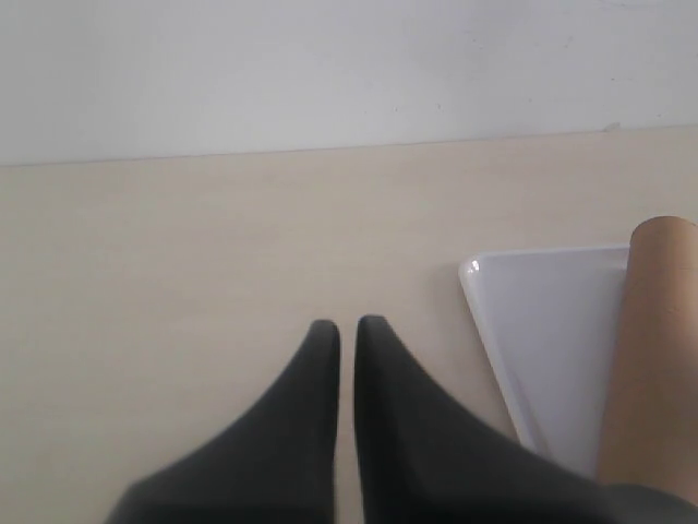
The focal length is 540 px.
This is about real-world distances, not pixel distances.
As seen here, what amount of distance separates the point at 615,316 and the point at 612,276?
4.9cm

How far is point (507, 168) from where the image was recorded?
60.1cm

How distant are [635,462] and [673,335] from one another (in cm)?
9.0

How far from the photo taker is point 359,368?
105 mm

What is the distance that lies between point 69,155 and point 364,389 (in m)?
0.66

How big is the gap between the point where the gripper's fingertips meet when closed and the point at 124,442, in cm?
25.5

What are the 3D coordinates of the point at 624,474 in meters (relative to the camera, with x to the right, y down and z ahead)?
(0.128, 0.109, 0.250)

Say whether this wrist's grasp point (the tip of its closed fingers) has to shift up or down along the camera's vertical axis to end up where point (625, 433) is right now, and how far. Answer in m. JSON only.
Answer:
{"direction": "down", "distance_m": 0.065}

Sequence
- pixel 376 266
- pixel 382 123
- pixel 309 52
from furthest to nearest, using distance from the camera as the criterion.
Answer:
pixel 382 123 > pixel 309 52 > pixel 376 266

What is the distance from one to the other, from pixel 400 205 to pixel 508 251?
129 millimetres

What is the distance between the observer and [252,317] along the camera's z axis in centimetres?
40.7

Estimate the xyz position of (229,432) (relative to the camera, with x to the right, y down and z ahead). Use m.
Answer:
(-0.015, 0.026, 0.071)

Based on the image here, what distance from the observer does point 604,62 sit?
63.1 centimetres

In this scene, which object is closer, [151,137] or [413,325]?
[413,325]

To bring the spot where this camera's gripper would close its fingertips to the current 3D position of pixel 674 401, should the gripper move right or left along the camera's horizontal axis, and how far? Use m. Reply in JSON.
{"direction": "right", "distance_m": 0.162}

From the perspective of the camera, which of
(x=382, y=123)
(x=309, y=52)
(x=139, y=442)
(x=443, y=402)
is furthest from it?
(x=382, y=123)

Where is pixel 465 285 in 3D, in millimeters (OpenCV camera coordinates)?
(93, 37, 422)

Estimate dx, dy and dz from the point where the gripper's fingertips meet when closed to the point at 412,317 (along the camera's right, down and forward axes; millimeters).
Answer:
(47, 27, 279)

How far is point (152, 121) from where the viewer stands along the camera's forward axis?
2.090 feet

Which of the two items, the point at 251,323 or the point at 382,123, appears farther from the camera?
the point at 382,123

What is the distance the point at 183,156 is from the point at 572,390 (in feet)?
1.69

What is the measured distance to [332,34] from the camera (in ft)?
1.95

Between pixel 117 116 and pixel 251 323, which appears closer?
pixel 251 323

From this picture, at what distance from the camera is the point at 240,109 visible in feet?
2.08

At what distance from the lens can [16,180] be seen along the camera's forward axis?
0.63 metres

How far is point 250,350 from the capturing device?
0.38 m

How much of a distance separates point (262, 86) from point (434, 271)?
1.043 feet
